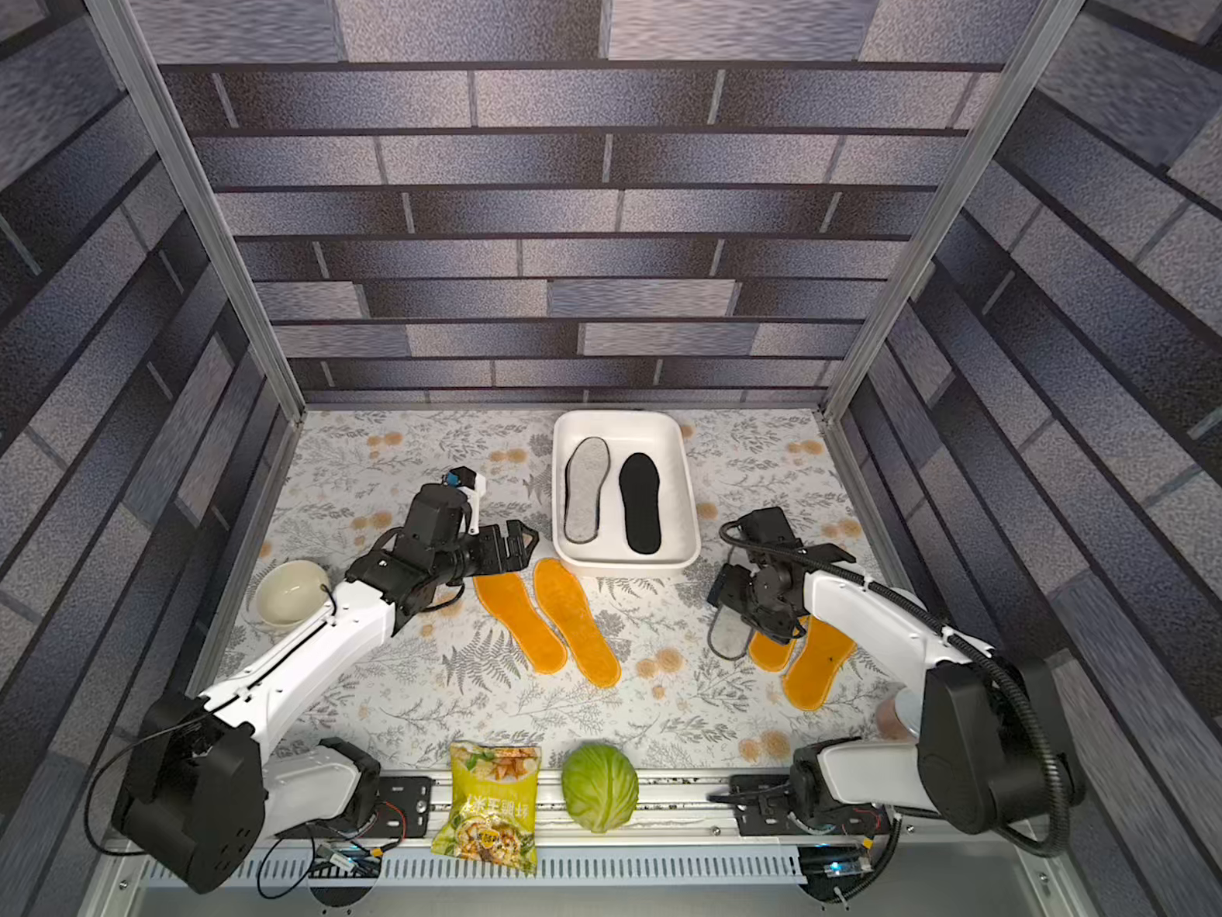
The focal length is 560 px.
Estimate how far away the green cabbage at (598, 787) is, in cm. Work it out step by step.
Opposite edges: (559, 787), (638, 787)
Physical size ≈ 10.1 cm
Size in pixels = 638 - 559 = 79 px
Depth = focal length * physical size / size in pixels = 560 * 10.1 / 79 = 71.6 cm
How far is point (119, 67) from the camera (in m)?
0.740
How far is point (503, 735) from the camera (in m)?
0.815
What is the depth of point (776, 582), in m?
0.660
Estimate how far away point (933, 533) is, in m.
0.961
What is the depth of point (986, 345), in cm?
84.4
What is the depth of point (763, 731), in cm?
82.2
